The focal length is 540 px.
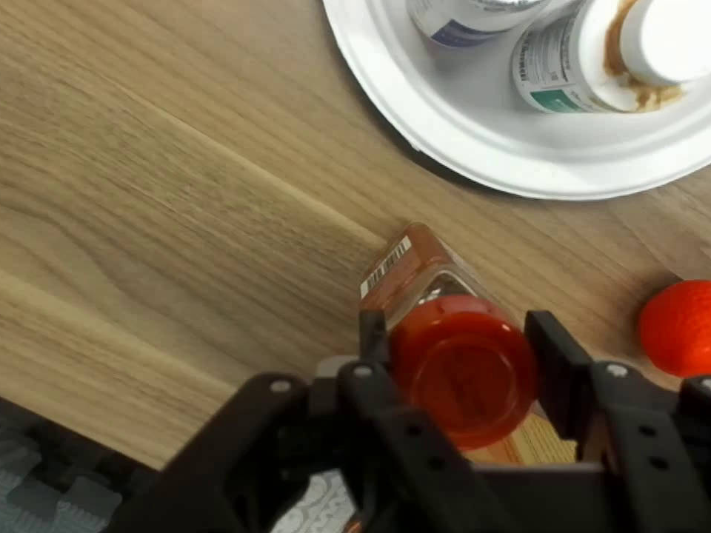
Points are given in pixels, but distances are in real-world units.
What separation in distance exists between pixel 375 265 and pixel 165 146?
107 millimetres

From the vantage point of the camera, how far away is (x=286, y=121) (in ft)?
0.782

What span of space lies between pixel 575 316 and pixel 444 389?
0.146 metres

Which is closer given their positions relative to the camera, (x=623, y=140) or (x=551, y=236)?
(x=623, y=140)

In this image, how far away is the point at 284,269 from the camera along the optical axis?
0.258 metres

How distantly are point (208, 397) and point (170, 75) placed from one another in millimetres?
155

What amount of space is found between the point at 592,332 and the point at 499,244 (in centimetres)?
6.7

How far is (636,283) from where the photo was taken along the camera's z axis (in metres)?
0.261

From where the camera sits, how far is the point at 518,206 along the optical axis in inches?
9.83

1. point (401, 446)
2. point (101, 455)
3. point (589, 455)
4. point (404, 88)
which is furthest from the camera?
point (101, 455)

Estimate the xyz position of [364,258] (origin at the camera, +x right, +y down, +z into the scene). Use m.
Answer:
(0.004, -0.004, 0.257)

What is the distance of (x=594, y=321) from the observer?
26.7cm

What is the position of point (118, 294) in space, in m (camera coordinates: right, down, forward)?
(-0.113, 0.013, 0.260)

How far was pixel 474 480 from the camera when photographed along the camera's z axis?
8.3 centimetres

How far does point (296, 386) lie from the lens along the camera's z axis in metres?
0.118

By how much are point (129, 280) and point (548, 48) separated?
20.4 centimetres

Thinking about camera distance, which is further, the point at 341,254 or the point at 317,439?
the point at 341,254

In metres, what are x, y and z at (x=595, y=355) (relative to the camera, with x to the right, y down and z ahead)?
(0.121, 0.045, 0.272)

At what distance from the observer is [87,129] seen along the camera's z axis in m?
0.239

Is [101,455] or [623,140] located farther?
[101,455]

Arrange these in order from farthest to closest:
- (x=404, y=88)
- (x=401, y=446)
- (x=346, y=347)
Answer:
(x=346, y=347) → (x=404, y=88) → (x=401, y=446)

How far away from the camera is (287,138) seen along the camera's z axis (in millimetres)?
240

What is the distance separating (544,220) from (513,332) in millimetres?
123
